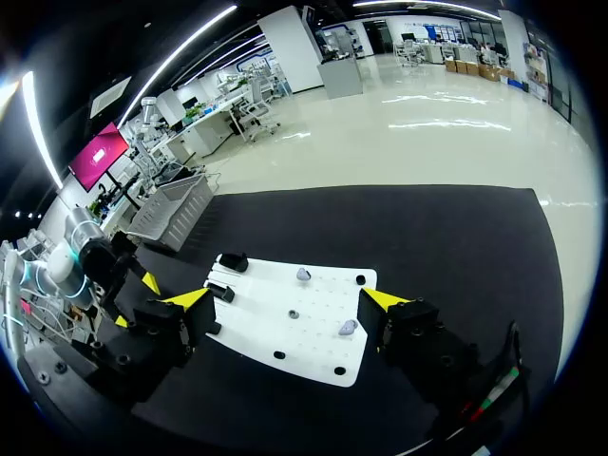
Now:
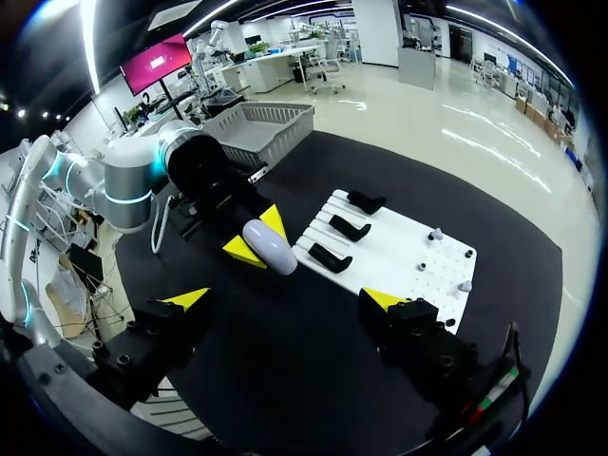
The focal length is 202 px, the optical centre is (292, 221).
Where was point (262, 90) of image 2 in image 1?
[207, 153]
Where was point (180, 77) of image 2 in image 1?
[132, 158]
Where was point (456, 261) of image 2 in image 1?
[344, 294]
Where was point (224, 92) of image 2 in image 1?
[171, 166]
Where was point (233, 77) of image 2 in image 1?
[178, 147]
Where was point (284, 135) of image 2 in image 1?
[181, 214]
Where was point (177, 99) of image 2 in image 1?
[125, 187]
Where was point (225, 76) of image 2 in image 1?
[171, 148]
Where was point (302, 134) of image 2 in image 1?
[201, 205]
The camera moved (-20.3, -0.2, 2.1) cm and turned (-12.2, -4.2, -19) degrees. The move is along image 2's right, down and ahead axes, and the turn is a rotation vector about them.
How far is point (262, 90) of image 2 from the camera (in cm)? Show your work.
Same point in image 1: (207, 153)
Lens distortion: too large to triangulate
Estimated depth ≈ 333.1 cm
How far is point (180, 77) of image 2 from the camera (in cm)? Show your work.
Same point in image 1: (132, 158)
Lens distortion: too large to triangulate
Estimated depth ≈ 372.0 cm
